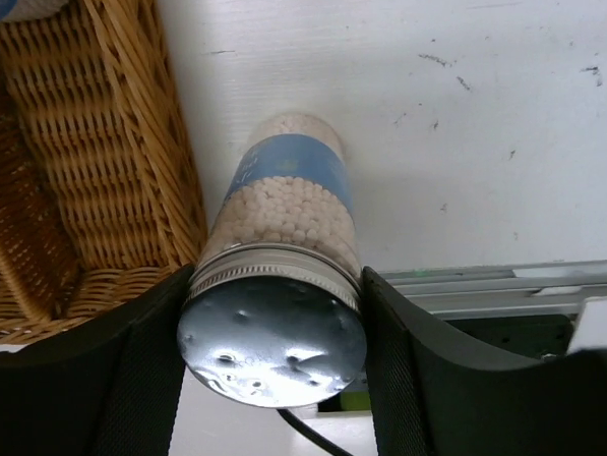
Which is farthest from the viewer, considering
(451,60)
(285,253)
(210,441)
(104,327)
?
(210,441)

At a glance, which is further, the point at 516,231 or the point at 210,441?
the point at 210,441

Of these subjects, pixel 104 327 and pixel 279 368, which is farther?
pixel 279 368

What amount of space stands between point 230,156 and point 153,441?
0.173m

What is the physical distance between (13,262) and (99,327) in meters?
0.172

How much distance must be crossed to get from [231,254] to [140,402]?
0.042 metres

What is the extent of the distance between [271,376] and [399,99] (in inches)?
6.73

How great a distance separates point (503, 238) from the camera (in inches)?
10.60

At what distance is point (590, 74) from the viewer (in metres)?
0.214

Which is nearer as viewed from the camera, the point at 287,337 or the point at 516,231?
the point at 287,337

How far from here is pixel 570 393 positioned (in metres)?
0.040

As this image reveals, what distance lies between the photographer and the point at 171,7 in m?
0.202

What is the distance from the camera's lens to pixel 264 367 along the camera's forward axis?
110mm

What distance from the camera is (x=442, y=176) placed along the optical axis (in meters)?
0.247

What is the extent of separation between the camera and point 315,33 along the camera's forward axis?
20.7cm

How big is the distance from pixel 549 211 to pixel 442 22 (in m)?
0.139

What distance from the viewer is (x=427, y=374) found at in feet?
0.240

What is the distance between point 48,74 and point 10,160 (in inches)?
2.05

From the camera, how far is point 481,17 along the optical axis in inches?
7.92

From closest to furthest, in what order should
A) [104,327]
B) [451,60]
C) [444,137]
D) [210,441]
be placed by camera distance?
[104,327] → [451,60] → [444,137] → [210,441]

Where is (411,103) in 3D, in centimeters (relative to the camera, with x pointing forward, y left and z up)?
(22.4, -6.0, 7.0)

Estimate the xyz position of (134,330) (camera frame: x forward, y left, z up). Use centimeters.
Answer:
(8.9, 3.8, -2.3)

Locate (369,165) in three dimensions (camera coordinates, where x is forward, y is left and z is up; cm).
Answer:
(24.4, -4.0, 3.8)
